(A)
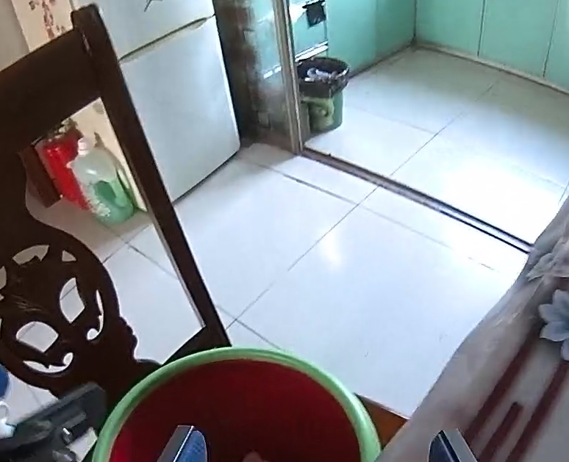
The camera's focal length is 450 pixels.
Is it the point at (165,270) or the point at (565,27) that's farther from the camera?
The point at (565,27) is more distant.

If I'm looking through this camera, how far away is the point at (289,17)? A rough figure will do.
I'd estimate 1.5 m.

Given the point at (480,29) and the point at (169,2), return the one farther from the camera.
The point at (480,29), I'd say.

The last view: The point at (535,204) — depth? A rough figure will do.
About 1.5 m from the camera.

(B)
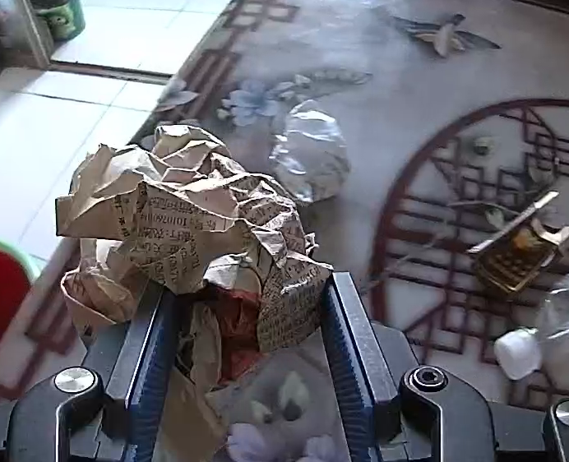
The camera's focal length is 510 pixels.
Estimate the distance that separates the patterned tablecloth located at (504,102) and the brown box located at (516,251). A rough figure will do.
Straight line: 0.2 m.

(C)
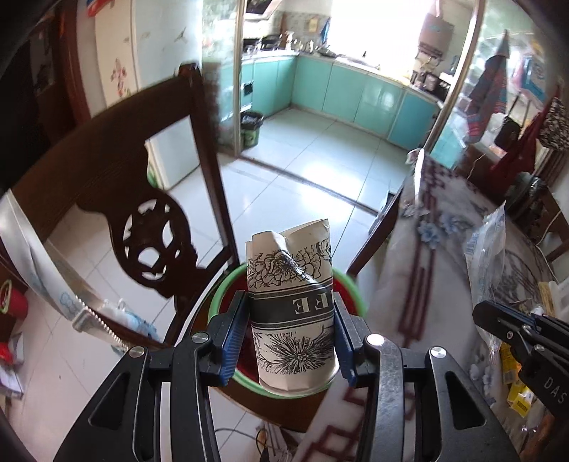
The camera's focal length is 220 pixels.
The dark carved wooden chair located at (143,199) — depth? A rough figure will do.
Looks like 0.3 m.

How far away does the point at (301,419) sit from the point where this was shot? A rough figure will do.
It's roughly 0.4 m from the lens.

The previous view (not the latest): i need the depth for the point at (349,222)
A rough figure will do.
Somewhere near 0.4 m.

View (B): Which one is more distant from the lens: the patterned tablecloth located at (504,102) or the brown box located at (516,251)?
It's the patterned tablecloth.

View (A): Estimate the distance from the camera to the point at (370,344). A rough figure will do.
It's 1.2 m away.

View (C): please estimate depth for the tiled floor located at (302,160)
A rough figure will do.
I'd estimate 1.8 m.

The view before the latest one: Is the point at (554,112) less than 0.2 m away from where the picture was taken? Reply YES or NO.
NO.

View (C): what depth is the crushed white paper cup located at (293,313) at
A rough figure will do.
Roughly 0.1 m.

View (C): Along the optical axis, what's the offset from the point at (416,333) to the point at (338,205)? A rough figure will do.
Roughly 1.2 m farther from the camera.

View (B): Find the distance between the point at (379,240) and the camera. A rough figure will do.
The depth is 0.4 m.

